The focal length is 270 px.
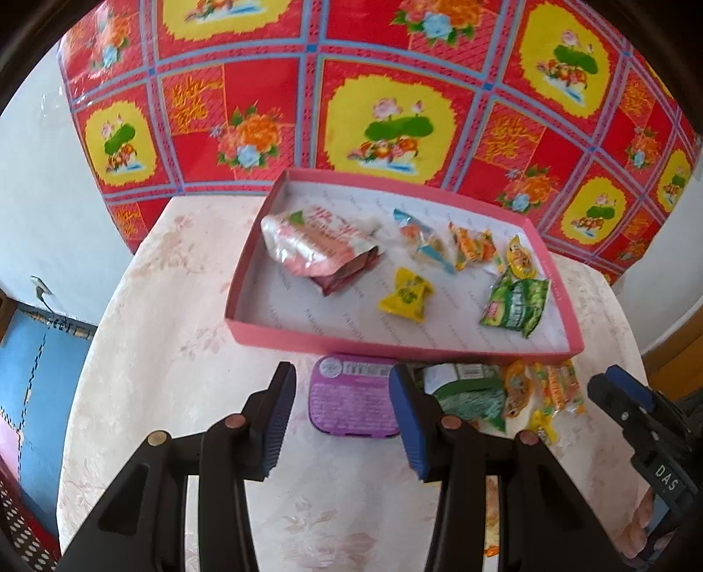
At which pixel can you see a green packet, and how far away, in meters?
(516, 308), 0.178 meters

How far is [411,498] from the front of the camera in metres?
0.12

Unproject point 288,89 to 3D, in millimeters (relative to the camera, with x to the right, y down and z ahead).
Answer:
(-43, -175, 170)

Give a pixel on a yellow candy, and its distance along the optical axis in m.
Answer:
[407, 297], 0.183 m

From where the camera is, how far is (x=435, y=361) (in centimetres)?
15.7

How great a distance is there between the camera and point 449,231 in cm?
25.7

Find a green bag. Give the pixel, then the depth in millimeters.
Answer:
(470, 396), 127 millimeters

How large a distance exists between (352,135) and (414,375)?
0.20m

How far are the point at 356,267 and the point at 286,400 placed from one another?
11.7 centimetres

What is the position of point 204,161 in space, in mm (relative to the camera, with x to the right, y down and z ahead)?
(-139, -142, 224)

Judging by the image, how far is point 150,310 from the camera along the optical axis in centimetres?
17.0

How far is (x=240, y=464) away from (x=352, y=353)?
0.336ft

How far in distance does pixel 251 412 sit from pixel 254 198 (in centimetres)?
23.5

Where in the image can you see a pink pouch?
(317,242)

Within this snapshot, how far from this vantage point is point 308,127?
0.20m

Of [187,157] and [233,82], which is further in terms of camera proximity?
[187,157]

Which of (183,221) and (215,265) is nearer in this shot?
(215,265)

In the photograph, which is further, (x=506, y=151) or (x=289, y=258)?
(x=506, y=151)

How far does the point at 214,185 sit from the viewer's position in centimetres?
25.1

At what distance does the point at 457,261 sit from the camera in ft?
0.71

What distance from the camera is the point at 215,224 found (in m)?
0.23

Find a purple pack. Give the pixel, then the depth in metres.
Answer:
(352,403), 0.140 metres

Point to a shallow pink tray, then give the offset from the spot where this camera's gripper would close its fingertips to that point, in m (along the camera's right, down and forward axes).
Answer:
[308, 341], offset (-0.018, -0.011, 0.020)
